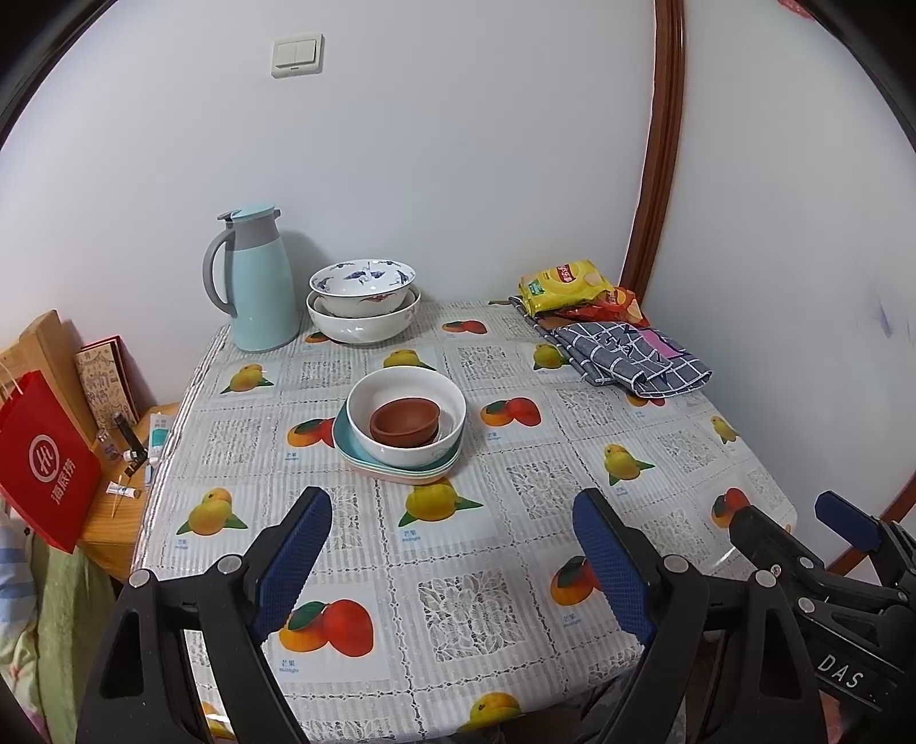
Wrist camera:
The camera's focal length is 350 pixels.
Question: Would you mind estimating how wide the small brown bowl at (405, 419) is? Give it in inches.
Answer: The small brown bowl at (405, 419): about 2.8 in.

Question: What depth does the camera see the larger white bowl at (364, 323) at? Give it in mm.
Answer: Roughly 505 mm from the viewpoint.

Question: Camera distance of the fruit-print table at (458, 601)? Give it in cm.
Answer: The fruit-print table at (458, 601) sits about 27.1 cm away.

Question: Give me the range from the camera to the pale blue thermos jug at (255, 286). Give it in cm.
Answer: Approximately 47.0 cm.

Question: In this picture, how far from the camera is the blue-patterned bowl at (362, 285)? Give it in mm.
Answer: Looks like 628 mm.

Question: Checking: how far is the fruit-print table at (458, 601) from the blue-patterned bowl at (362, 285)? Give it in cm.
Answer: Best guess: 55.8 cm.

